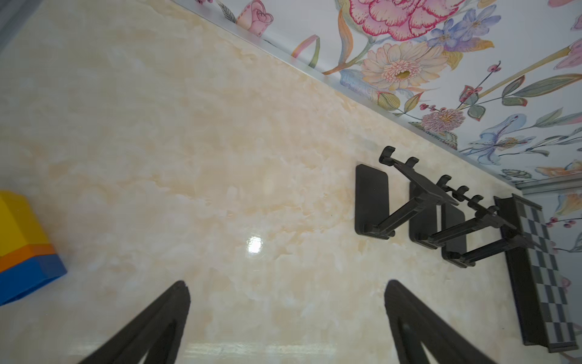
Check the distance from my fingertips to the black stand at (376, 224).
11.3 inches.
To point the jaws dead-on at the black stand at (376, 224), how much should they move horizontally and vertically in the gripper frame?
5.8 inches right / 5.2 inches down.
